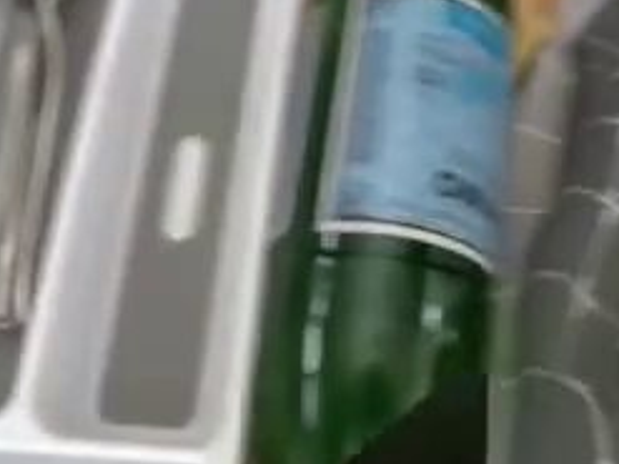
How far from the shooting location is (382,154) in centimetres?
25.3

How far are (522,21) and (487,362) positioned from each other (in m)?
0.151

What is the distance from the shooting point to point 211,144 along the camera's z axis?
328 mm

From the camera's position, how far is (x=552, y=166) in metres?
0.295

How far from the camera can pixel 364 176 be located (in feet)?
0.823

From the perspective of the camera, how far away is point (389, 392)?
238mm

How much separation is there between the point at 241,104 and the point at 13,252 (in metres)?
0.099

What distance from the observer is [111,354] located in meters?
0.296

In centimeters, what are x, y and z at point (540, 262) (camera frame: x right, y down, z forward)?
(7.6, 1.0, 26.0)

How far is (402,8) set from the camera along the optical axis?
0.272m

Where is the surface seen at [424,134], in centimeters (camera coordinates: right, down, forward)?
(3.7, -3.1, 25.6)

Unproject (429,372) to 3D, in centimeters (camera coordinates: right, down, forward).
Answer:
(3.6, 4.2, 24.0)

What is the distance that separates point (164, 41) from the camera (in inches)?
13.53

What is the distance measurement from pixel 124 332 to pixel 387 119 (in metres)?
0.120

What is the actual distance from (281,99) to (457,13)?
0.066 meters

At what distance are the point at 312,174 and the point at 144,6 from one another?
0.128m

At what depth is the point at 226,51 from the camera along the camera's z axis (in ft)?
1.129

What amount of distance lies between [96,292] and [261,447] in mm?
90
